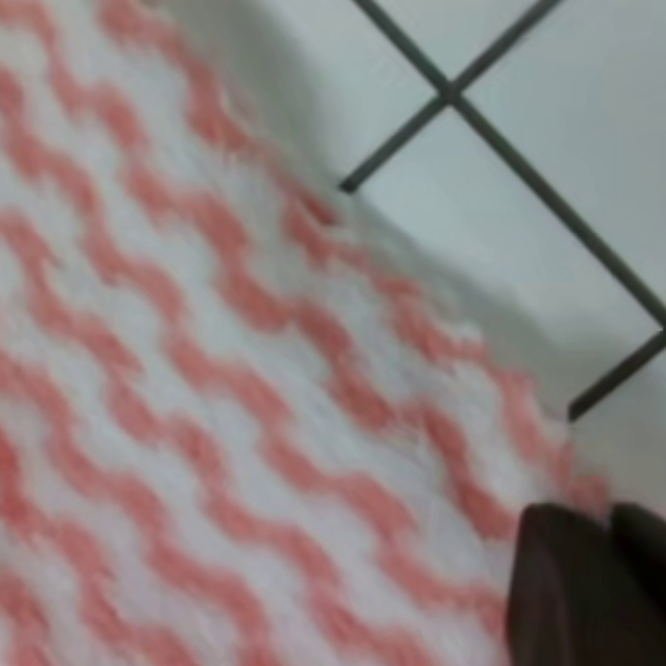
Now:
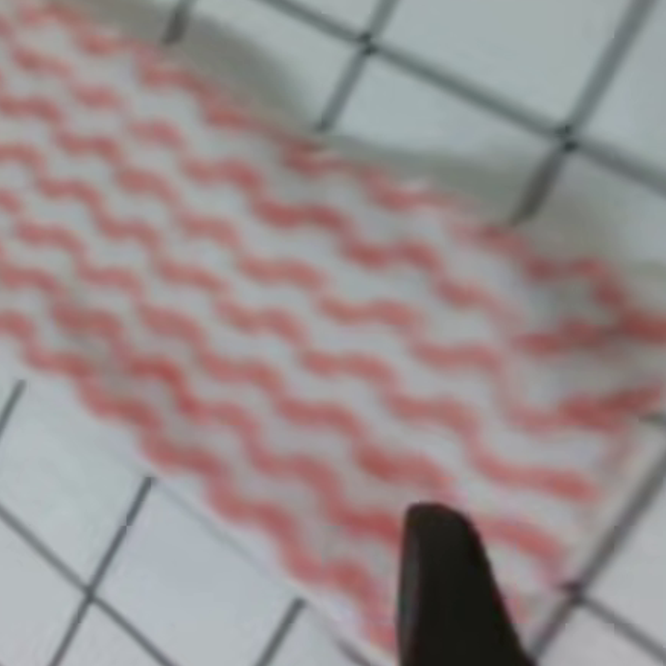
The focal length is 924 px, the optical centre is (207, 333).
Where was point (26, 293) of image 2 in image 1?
out of view
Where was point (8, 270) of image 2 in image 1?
out of view
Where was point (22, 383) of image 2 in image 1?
out of view
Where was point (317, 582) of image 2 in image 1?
out of view
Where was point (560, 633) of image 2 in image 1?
out of view
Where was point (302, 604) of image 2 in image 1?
out of view
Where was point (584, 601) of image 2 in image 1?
out of view
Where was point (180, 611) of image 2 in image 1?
out of view
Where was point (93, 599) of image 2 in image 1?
out of view
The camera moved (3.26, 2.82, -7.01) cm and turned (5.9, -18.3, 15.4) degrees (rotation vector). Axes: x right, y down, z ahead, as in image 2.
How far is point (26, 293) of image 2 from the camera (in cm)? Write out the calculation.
Match in image 1: out of view, so can't triangulate
Depth by eye ≈ 25.1 cm
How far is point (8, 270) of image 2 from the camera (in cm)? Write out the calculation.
Match in image 1: out of view, so can't triangulate
Depth by eye ≈ 25.4 cm
